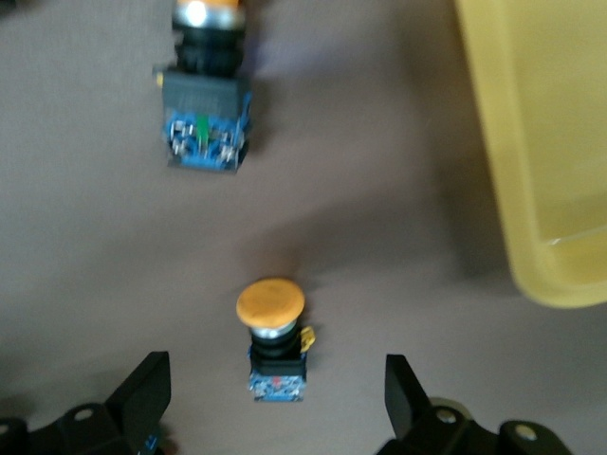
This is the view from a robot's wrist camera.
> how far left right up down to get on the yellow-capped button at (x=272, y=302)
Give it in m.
left by 0.007 / up by 0.014
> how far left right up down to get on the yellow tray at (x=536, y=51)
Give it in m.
right by 0.114 / up by 0.138
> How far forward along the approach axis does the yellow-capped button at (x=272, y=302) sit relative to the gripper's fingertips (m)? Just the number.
0.042
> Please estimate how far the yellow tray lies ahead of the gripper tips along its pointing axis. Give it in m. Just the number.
0.013
